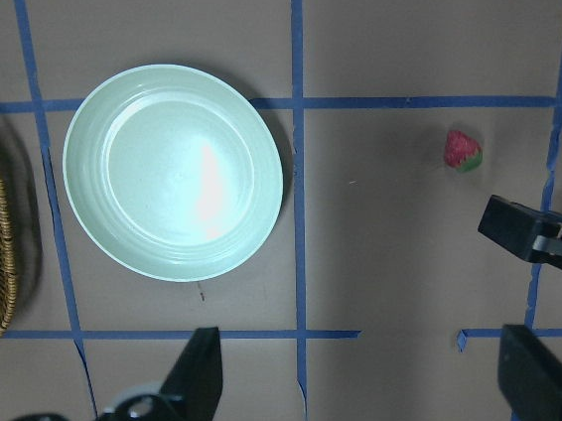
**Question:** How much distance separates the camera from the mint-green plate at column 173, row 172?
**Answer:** Close to 17.1 inches.

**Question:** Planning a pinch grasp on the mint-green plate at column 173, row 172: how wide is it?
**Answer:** Best guess: 7.7 inches.

